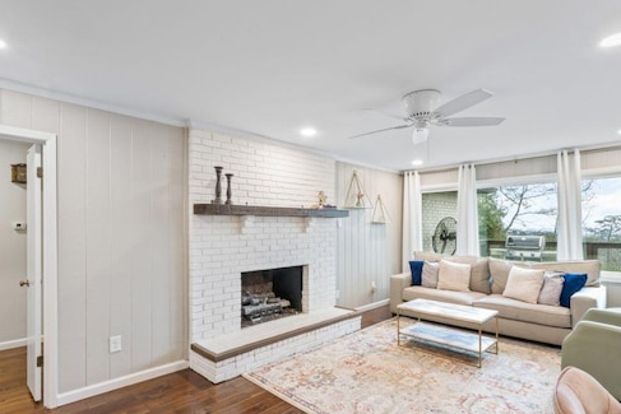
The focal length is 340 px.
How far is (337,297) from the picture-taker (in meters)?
4.98

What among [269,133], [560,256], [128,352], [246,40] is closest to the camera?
[246,40]

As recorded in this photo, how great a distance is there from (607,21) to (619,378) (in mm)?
2319

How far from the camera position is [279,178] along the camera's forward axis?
4.15m

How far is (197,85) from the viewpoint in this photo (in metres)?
2.53

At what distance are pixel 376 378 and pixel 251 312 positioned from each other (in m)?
1.58

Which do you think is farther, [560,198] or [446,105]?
[560,198]

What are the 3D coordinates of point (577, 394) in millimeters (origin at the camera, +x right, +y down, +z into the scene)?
(963, 681, 1241)

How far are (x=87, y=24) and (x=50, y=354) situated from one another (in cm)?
234

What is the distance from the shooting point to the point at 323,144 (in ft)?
14.3

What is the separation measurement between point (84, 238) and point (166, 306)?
3.08 feet

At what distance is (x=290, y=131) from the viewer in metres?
3.77

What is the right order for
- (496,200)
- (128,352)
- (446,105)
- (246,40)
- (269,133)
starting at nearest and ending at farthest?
(246,40) → (446,105) → (128,352) → (269,133) → (496,200)

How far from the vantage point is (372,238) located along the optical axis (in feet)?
18.7

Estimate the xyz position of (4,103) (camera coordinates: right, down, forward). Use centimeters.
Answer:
(-217, -73, 239)

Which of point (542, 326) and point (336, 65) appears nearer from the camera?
point (336, 65)

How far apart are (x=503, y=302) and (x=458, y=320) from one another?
1.06 m

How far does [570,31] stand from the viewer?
1.86 m

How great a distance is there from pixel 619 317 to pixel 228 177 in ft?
12.1

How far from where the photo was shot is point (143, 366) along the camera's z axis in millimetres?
2972

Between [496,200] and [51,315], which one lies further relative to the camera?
[496,200]

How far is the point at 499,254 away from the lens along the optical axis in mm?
5408

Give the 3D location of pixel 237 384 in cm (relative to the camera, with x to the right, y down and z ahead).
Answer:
(-63, 154, 290)
